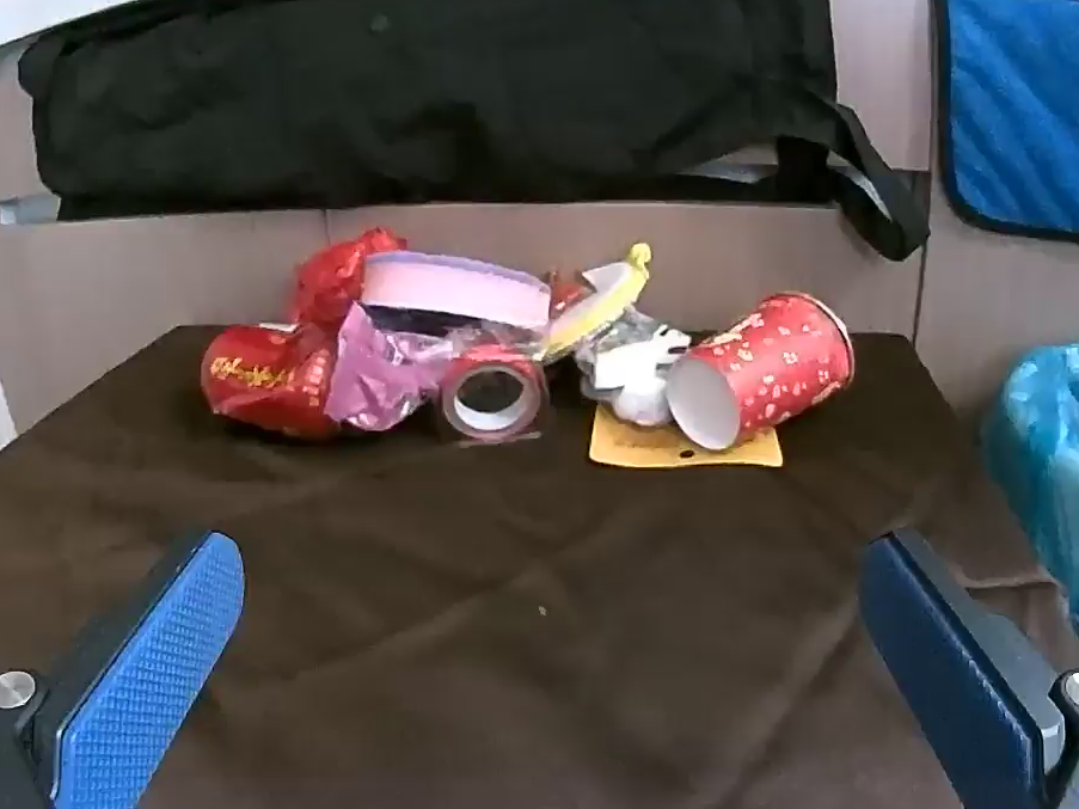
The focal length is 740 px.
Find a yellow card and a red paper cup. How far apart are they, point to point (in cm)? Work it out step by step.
Yellow card: at (687, 449), depth ≈ 37.0 cm
Red paper cup: at (771, 368), depth ≈ 34.8 cm
Difference across the image ≈ 5.7 cm
Depth difference = 37.0 - 34.8 = 2.2 cm
Distance = √(difference across the image² + depth difference²) = √(5.7² + 2.2²) = 6.1 cm
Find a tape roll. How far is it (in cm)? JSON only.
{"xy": [490, 398], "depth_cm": 39.3}
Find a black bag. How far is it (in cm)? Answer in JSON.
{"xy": [428, 80], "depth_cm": 47.6}
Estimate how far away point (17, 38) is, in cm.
52.5
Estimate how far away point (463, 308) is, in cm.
39.1
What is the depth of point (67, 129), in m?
0.547
